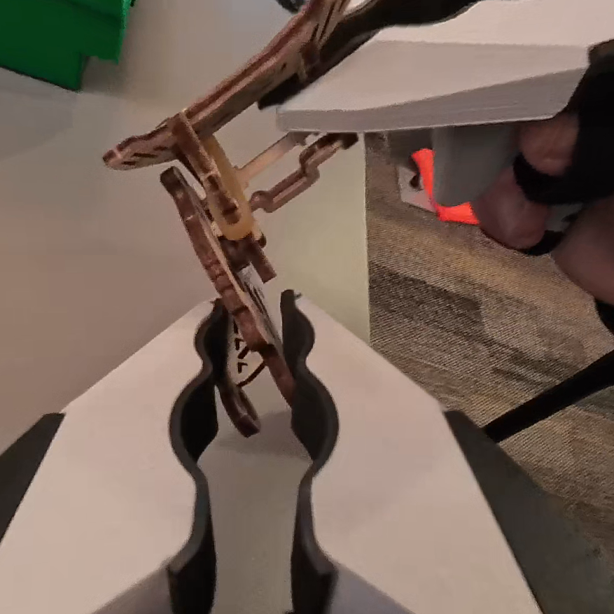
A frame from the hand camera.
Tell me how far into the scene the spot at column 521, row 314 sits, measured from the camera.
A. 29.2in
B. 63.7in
B. 63.7in

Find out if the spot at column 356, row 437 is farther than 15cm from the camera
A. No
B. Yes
A. No

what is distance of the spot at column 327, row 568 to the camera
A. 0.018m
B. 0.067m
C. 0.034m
B. 0.067m

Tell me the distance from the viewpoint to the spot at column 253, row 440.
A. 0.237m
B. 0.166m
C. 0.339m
A. 0.237m

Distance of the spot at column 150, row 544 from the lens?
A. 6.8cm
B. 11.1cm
A. 6.8cm

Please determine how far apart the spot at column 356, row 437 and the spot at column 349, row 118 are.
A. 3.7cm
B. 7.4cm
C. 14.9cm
B. 7.4cm

